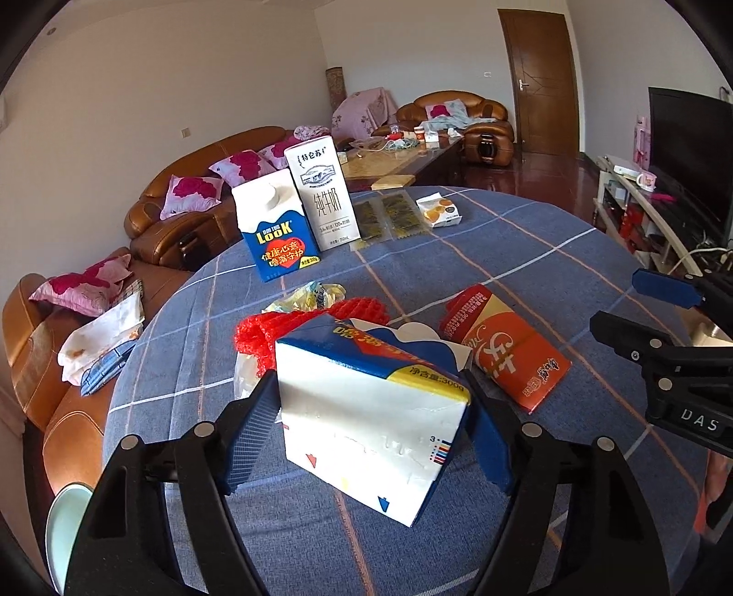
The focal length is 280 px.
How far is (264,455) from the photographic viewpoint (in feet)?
0.50

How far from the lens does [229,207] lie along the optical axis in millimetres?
1692

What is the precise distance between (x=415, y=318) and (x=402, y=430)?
0.472 feet

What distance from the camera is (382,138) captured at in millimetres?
1824

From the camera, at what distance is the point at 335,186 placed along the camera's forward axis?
30.0cm

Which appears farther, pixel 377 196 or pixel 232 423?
pixel 377 196

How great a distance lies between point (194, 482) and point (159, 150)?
113.81 inches

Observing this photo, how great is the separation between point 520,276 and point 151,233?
6.769ft

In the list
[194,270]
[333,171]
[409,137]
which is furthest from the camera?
[409,137]

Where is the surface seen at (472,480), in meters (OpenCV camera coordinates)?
(0.055, 0.094, 0.119)

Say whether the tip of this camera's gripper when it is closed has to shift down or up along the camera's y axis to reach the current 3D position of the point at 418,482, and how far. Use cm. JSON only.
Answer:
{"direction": "down", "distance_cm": 2.7}

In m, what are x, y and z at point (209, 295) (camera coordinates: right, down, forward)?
(-0.191, -0.008, 0.306)

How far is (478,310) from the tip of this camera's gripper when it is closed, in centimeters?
9.5

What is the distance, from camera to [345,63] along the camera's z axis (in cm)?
318.2

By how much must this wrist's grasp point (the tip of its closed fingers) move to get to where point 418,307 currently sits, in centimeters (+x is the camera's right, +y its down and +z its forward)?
(4.3, -3.0, 10.0)

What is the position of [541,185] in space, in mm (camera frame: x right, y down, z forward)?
(1611, -1068, 2091)

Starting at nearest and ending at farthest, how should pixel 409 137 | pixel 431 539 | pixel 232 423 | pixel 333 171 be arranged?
1. pixel 232 423
2. pixel 431 539
3. pixel 333 171
4. pixel 409 137

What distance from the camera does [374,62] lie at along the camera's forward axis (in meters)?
3.00

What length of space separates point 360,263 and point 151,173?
2.64 meters

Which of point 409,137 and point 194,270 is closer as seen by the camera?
point 194,270

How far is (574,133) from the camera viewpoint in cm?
252.1

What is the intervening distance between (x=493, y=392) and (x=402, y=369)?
10.4 centimetres

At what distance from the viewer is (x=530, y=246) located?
25.9 centimetres

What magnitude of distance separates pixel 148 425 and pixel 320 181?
29.8 centimetres

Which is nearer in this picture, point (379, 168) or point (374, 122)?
point (379, 168)

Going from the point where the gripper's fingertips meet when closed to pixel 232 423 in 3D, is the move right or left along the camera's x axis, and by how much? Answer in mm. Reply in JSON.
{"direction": "left", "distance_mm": 41}

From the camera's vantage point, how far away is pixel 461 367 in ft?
0.40
